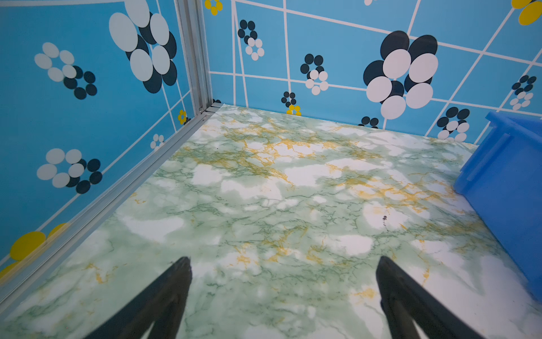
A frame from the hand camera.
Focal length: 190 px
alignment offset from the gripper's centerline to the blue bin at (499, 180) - Right 10.9 in; down 1.7 in.
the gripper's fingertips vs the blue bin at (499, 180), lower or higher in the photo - Lower.
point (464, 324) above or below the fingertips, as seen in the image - Below.
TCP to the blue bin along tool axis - 5.3 in.
